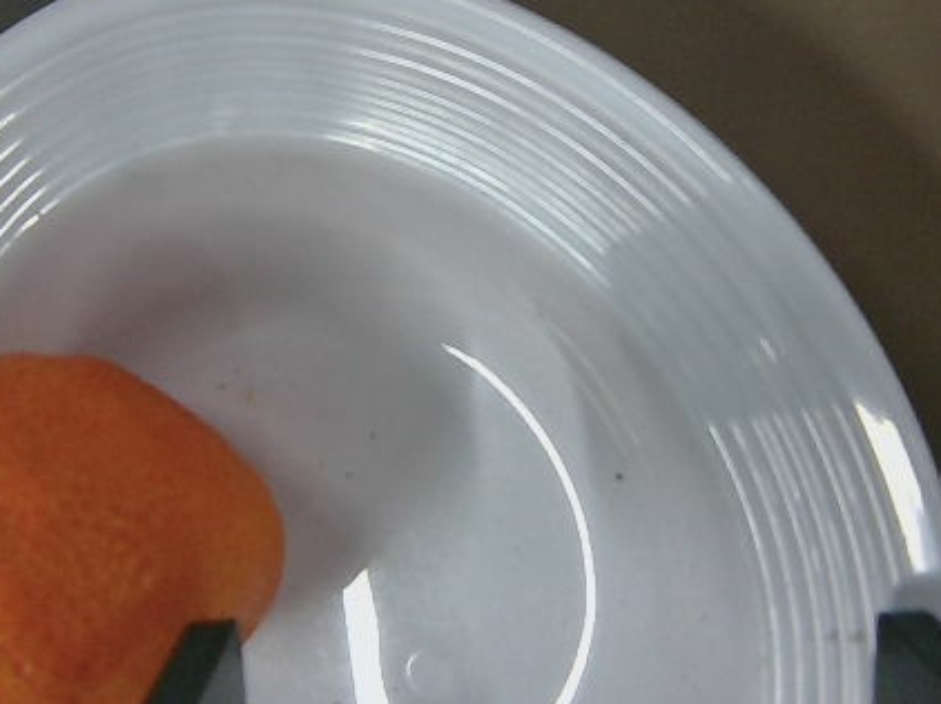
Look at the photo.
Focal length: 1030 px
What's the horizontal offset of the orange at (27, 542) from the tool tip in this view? 0.083 m left.
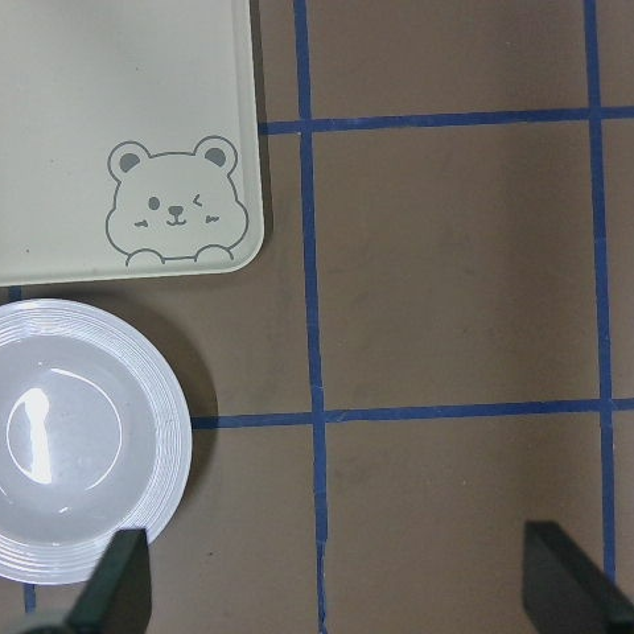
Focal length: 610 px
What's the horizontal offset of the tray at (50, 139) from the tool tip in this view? 0.204 m left.
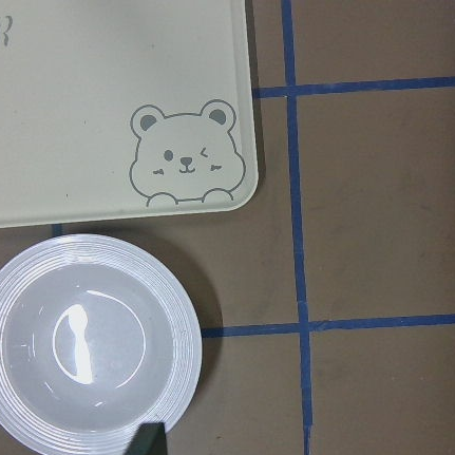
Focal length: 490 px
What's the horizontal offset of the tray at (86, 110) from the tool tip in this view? 0.203 m left.
